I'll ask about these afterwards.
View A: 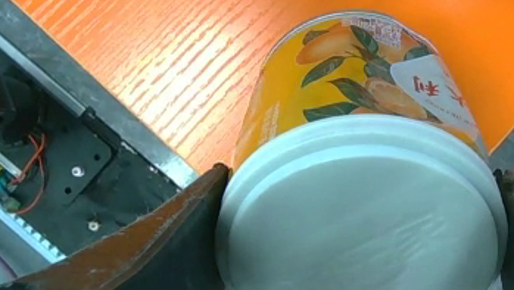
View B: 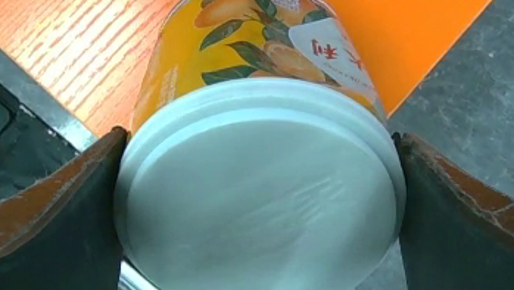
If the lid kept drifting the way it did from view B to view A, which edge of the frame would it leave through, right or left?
right
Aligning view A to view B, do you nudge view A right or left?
left
